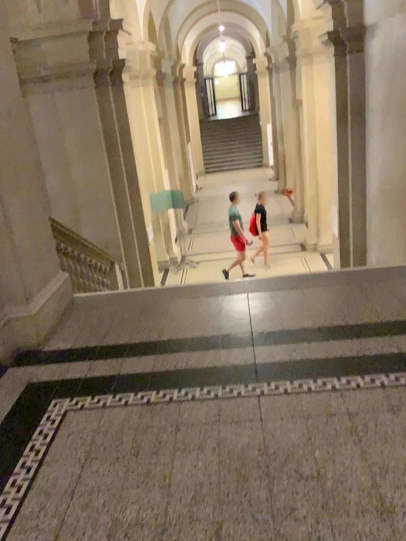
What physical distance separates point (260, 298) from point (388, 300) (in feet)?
2.91

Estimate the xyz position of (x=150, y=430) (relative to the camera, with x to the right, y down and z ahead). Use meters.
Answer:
(-0.25, 0.77, 2.50)

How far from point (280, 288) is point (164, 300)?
35.2 inches

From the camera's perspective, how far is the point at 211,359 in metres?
3.15

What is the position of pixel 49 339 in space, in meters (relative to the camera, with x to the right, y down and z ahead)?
(-1.07, 0.48, 3.63)

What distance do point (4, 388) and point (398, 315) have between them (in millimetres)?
2450

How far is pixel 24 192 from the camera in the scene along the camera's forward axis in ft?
11.5

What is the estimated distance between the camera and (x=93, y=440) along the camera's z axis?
2470mm

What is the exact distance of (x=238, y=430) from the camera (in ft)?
7.92

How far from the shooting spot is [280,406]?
255cm

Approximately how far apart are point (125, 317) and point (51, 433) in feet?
4.49

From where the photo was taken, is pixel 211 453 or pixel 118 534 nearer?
pixel 118 534

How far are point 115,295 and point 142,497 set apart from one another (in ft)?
7.77

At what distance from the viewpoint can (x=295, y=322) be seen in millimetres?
3457

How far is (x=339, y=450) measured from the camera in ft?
7.26

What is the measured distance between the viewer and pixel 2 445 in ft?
8.24

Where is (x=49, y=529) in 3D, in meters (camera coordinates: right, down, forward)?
(-0.58, 0.98, 1.96)

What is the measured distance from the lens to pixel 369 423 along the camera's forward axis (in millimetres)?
2355

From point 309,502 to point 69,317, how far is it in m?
2.47
